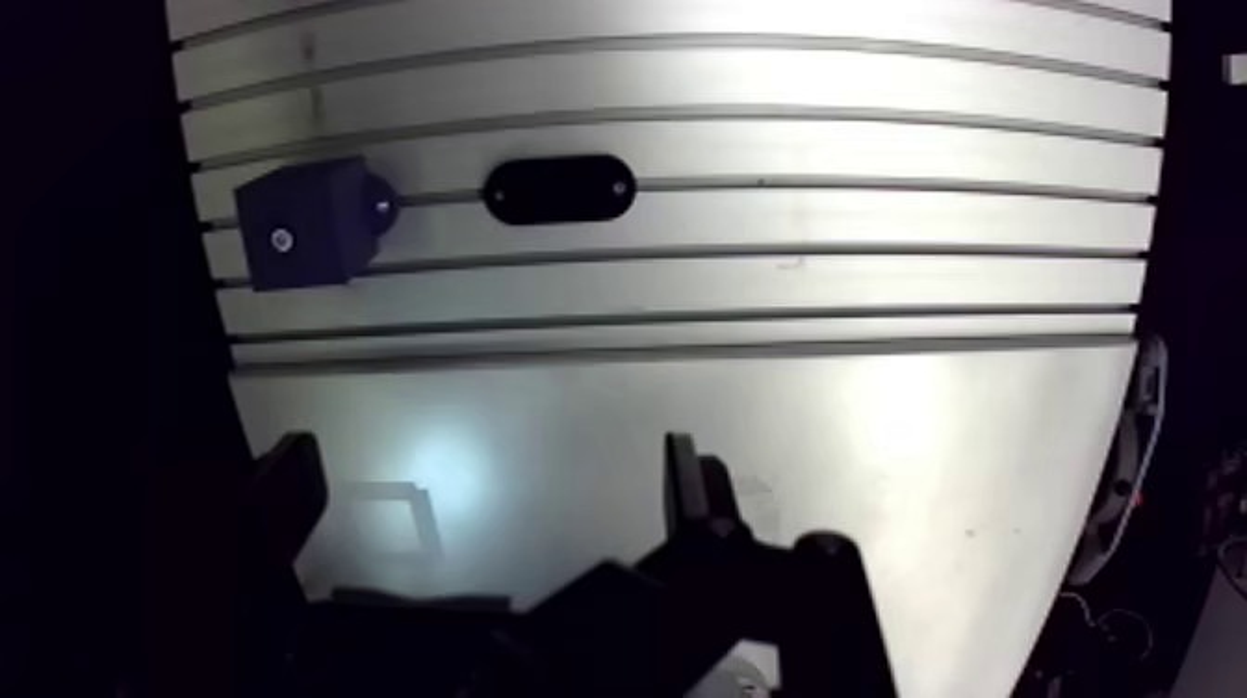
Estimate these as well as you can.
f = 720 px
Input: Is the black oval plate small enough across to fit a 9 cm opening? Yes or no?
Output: yes
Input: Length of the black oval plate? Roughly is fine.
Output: Looks like 10 cm.
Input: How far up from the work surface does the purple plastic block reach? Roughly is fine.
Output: I'd say 7 cm.
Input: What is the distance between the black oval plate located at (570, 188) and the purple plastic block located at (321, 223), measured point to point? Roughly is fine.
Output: I'd say 17 cm.
